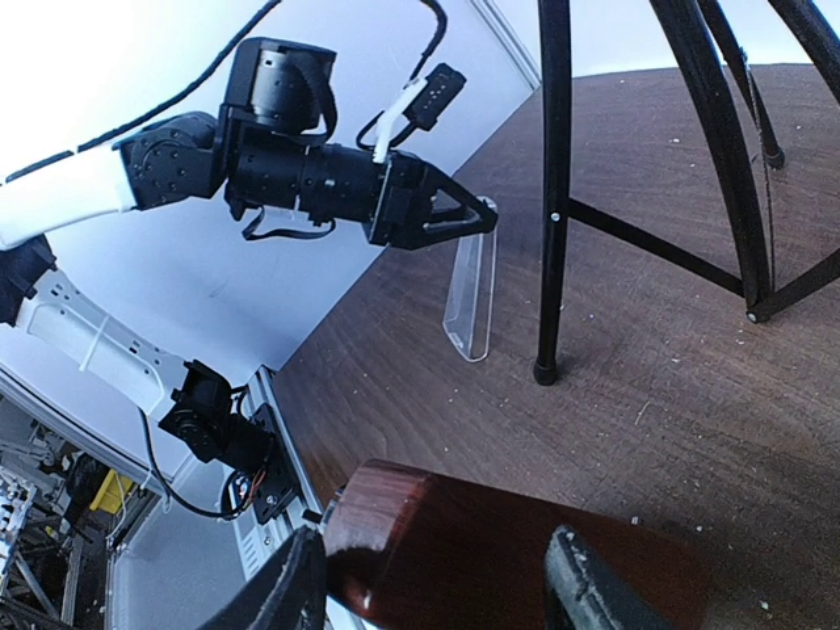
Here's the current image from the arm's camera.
How far away from the fingertips is the tripod leg at column 555, row 22? (in meters) Number only.
Answer: 0.183
Which way and how far, horizontally and vertically, to line the fingers up with the stand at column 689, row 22? (in meters)
Answer: right 0.101, then up 0.139
Find the depth of the stand. (in meters) Number only.
Answer: 0.127
